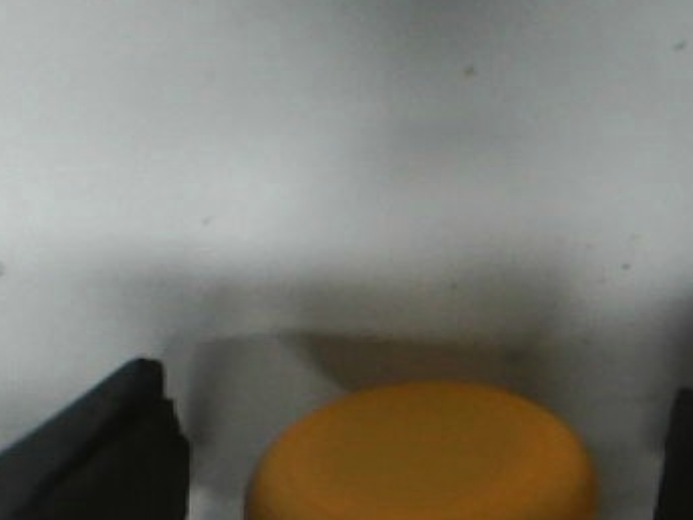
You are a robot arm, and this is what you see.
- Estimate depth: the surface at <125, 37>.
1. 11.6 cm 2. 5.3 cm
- 1
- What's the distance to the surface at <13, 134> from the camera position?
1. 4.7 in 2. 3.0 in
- 1
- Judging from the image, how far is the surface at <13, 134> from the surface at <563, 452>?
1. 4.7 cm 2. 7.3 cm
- 2
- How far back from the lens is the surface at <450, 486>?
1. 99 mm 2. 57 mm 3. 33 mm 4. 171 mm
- 1
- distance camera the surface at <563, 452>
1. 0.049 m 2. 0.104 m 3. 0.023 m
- 2
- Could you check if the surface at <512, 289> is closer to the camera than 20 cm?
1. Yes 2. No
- 1
